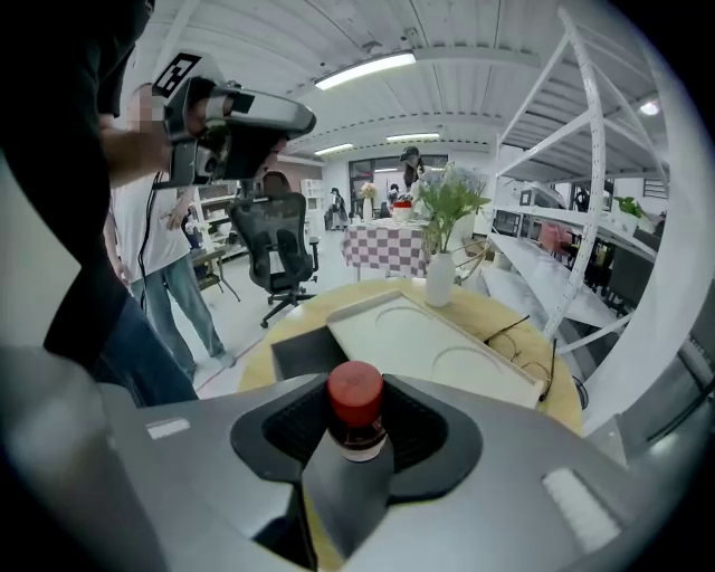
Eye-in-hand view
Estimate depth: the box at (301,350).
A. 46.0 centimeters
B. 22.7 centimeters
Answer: B
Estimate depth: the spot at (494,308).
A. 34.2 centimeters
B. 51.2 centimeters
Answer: A
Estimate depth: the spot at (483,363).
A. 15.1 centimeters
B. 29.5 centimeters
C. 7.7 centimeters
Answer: A
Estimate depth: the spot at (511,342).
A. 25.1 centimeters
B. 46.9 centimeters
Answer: A
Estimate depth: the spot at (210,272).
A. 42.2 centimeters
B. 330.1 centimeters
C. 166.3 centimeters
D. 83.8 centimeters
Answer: C
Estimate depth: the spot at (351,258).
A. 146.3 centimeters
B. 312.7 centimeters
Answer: A
